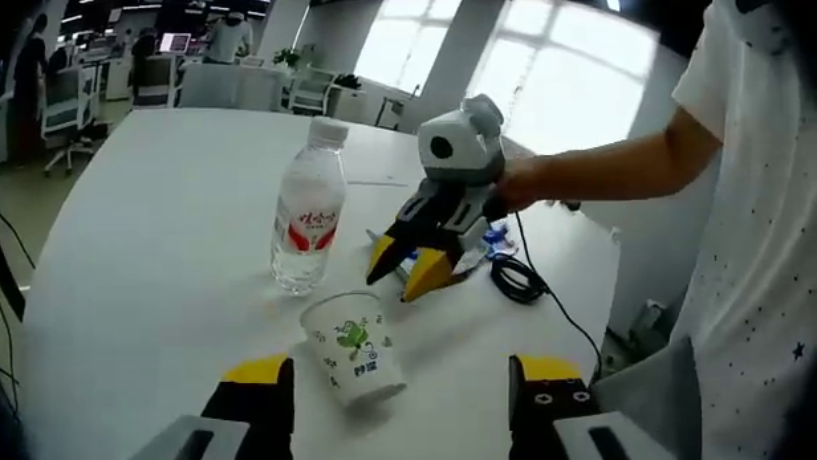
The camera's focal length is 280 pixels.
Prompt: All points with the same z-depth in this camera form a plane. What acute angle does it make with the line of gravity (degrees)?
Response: 27 deg

